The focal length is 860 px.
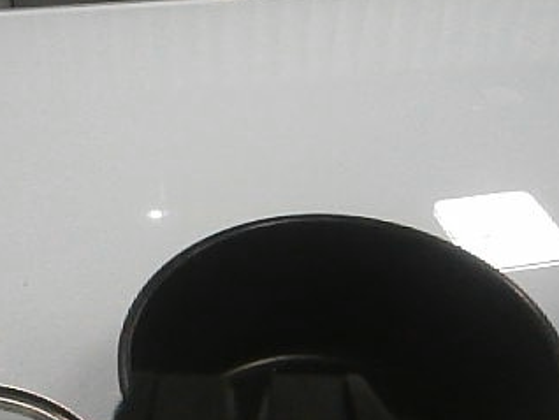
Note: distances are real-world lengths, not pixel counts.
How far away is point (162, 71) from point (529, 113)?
0.947 feet

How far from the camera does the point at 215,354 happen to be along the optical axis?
0.419 metres

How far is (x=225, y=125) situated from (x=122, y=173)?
95 millimetres

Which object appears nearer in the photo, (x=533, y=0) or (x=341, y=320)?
(x=341, y=320)

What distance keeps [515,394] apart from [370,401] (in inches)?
10.76

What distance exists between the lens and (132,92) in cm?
66.9

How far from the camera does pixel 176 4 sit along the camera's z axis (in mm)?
806

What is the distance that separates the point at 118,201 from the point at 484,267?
0.860 ft

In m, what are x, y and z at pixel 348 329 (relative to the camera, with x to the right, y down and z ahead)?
(0.034, 0.059, 0.429)

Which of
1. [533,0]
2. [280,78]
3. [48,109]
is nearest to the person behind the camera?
[48,109]

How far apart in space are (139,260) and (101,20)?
34.0 centimetres

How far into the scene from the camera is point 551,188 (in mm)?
588

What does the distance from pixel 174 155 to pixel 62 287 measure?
0.494ft

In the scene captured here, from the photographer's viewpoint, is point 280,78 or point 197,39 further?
point 197,39

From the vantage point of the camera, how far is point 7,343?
1.461 ft

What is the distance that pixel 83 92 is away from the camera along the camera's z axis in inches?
26.20

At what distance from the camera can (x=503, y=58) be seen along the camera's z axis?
746mm

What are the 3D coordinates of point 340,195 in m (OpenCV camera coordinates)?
(0.040, -0.009, 0.571)

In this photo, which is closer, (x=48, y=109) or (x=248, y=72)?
(x=48, y=109)

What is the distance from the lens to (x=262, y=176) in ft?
1.920

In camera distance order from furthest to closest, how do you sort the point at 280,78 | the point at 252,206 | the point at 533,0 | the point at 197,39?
the point at 533,0, the point at 197,39, the point at 280,78, the point at 252,206

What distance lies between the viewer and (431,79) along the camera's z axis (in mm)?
708

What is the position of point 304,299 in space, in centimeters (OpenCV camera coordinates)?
(1.2, 4.4, 42.2)
